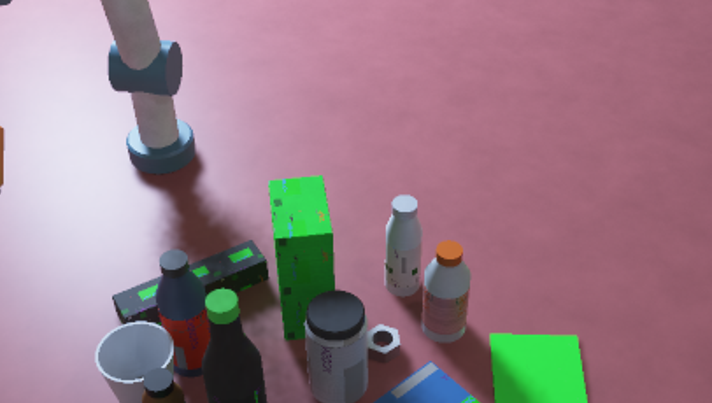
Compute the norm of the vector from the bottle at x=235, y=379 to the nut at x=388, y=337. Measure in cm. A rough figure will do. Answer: 26
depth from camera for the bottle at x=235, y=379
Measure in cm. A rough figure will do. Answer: 95
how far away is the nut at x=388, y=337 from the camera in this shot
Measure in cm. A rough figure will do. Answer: 116
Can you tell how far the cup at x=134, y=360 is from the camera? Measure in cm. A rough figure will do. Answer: 112
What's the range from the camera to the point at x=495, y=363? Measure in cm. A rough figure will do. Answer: 114
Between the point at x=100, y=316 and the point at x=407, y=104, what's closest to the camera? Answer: point at x=100, y=316
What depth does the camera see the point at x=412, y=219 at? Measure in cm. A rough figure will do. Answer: 115
